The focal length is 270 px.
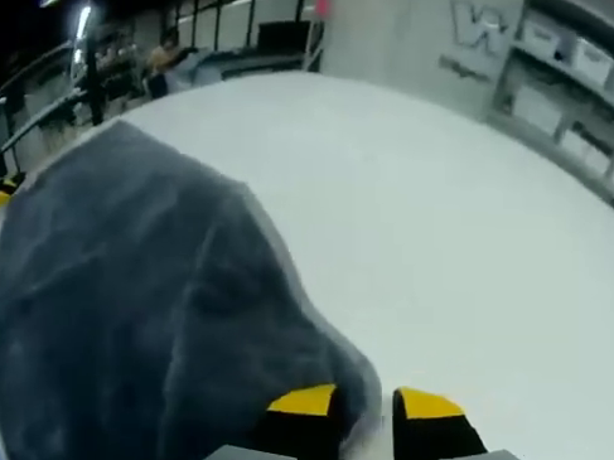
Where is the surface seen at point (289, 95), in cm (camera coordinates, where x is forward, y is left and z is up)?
(56.0, 5.2, 30.9)

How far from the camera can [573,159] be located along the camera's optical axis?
1121 mm

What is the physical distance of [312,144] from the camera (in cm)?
33.0

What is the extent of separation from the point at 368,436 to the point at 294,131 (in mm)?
361

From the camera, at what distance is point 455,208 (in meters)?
0.241

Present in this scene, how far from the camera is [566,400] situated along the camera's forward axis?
8.5cm

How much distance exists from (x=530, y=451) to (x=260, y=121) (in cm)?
48.4

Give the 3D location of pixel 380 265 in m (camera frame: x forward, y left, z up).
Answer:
(0.176, -0.050, -0.024)

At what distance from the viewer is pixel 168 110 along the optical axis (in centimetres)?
50.6

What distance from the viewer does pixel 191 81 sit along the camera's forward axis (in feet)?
6.365

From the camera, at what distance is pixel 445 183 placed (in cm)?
28.2

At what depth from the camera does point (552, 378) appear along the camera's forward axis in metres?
0.100

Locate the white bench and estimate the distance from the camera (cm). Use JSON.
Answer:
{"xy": [479, 242], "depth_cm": 20.3}

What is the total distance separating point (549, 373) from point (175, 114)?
0.662m

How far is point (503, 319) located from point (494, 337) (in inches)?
0.80

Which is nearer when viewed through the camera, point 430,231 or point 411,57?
point 430,231

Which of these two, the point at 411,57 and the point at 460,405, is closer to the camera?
the point at 460,405
